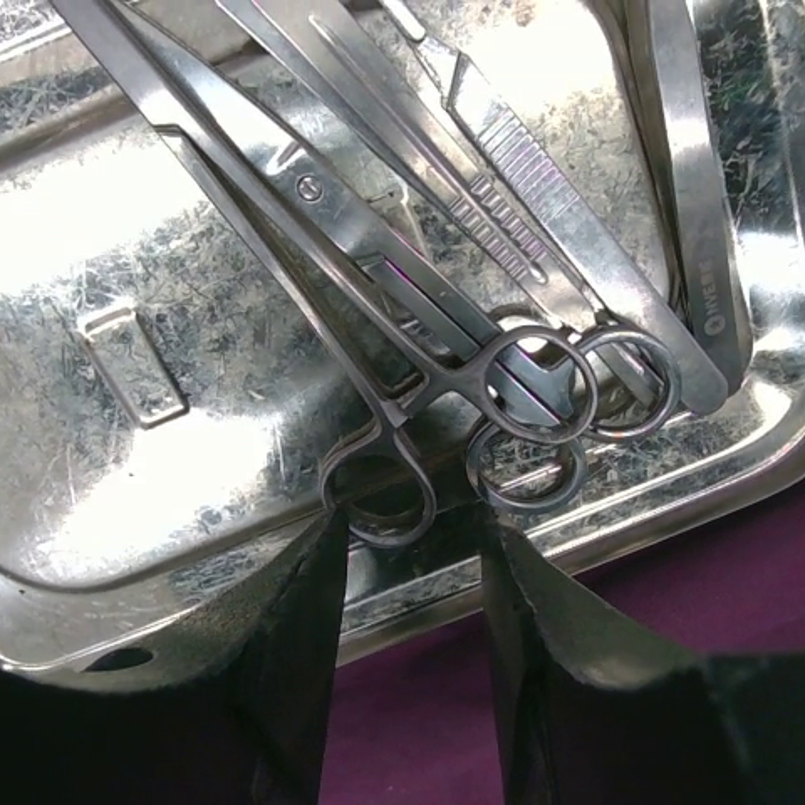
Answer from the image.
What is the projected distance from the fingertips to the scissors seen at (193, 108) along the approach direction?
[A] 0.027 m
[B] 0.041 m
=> [B]
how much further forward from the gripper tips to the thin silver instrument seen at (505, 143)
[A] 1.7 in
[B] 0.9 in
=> [A]
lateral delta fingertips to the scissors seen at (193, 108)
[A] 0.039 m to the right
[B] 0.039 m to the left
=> [B]
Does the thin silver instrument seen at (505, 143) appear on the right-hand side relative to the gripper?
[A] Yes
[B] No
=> [A]
